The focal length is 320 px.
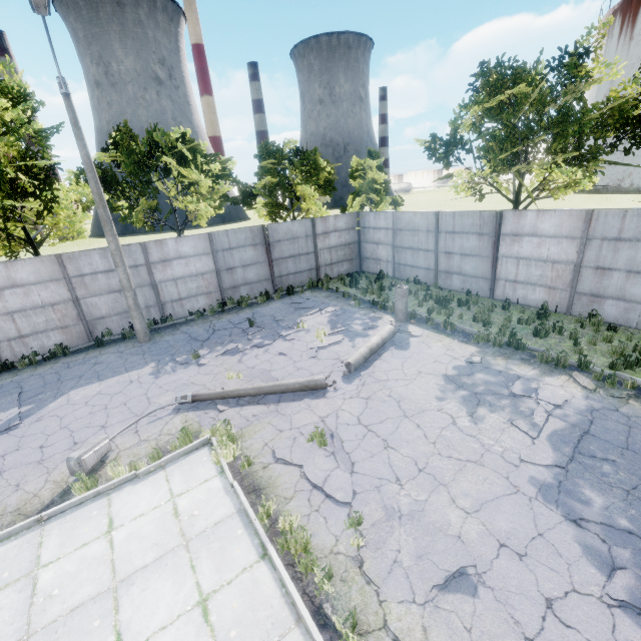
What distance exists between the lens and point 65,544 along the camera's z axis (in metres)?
5.31

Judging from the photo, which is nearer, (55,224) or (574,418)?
(574,418)

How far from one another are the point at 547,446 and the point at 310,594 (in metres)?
5.12

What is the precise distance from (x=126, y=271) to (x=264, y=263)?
6.79 metres

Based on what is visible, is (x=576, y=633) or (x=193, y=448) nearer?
(x=576, y=633)

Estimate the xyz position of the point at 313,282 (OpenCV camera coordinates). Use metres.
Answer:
(-0.37, -2.15, 18.34)

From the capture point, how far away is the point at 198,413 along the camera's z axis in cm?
832

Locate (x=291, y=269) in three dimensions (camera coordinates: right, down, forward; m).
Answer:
(-1.61, -2.85, 18.05)

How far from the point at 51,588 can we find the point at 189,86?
93.1 metres

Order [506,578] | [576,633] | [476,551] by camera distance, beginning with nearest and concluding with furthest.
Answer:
[576,633], [506,578], [476,551]

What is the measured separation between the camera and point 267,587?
4461mm

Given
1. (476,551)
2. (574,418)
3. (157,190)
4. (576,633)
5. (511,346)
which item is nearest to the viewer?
(576,633)

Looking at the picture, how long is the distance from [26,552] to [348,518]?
17.3 ft

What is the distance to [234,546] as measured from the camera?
5.03 meters

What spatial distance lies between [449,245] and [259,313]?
945 cm

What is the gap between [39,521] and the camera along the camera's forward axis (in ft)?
18.7

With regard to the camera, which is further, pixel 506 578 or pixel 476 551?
pixel 476 551

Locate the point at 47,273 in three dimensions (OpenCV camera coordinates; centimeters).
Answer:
(-1031, -176, 1211)

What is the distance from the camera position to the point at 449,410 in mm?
7574

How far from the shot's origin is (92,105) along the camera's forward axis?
67.9 meters

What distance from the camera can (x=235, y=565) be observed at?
15.6 feet

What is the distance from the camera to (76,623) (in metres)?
4.26

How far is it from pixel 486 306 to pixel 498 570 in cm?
968
